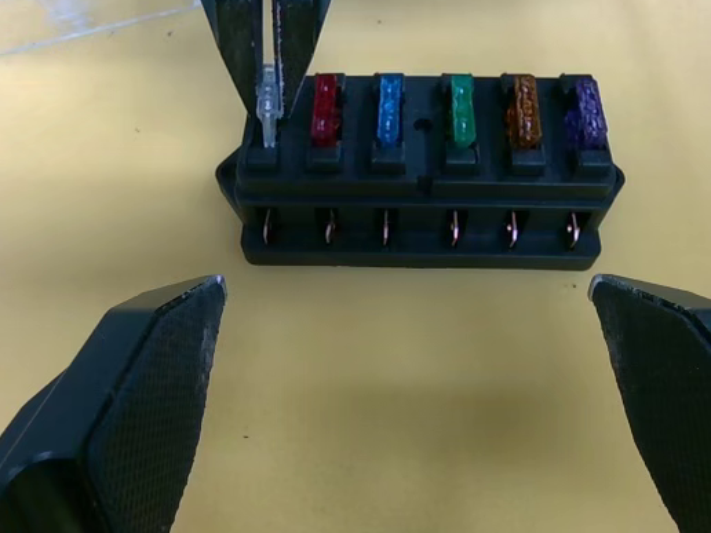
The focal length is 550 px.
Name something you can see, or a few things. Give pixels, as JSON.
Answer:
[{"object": "grey-clear fuse", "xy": [270, 99]}]

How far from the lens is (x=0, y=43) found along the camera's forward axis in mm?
193

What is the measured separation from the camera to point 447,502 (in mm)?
120

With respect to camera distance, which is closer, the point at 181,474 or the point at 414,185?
the point at 181,474

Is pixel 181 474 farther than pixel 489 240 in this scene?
No

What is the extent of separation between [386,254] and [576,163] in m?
0.053

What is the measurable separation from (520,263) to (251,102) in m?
0.082

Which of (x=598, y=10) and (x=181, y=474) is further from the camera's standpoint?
(x=598, y=10)

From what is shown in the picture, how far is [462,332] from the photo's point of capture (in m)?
0.141

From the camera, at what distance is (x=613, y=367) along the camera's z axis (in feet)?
0.320

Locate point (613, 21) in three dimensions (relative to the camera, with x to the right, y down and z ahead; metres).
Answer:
(0.093, -0.088, 0.190)

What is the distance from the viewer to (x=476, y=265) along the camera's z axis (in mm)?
149

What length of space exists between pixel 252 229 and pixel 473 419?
2.95 inches

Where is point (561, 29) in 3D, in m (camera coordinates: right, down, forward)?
(0.073, -0.085, 0.188)

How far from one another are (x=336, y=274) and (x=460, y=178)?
0.044 m

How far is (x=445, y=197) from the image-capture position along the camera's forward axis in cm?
13.6

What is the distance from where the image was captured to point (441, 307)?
14.6 cm

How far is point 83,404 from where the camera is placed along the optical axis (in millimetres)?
60
